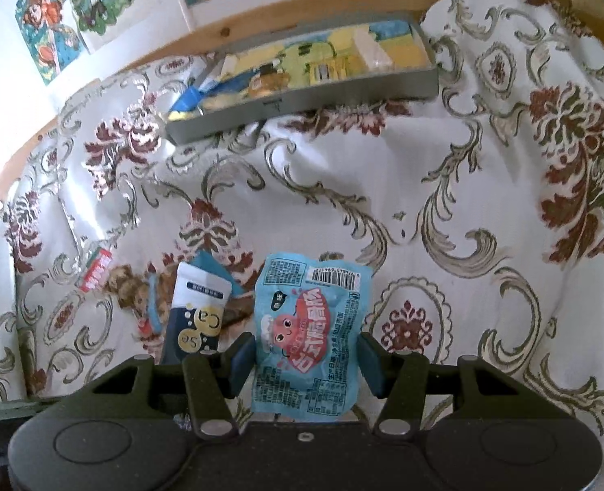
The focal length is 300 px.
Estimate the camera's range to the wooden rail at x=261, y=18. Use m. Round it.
~0.44 m

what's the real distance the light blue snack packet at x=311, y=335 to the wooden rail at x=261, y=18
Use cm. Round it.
~55 cm

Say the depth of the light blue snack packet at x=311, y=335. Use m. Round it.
~0.14 m

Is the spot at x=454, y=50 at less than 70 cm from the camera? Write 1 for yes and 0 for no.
1

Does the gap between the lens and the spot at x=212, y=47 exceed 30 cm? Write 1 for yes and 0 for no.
1

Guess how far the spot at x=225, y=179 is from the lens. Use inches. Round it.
~11 in

